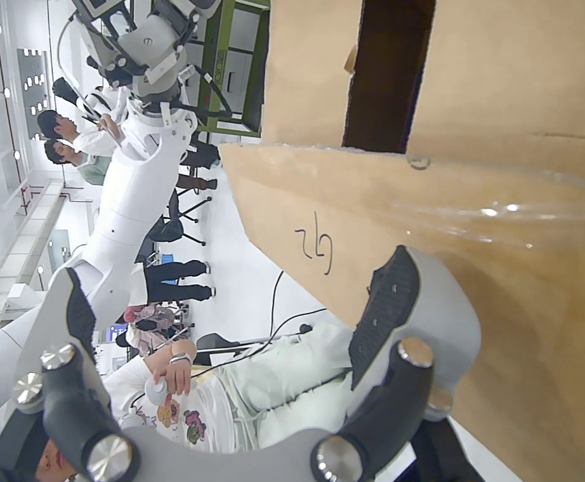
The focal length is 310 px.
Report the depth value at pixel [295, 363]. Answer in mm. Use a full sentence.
The range from the camera to pixel [295, 363] is 791 mm.

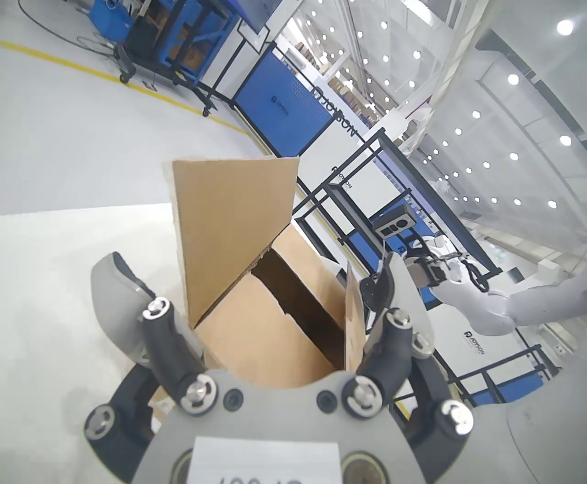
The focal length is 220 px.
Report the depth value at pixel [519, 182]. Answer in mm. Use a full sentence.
The range from the camera to pixel [519, 182] is 4019 mm.

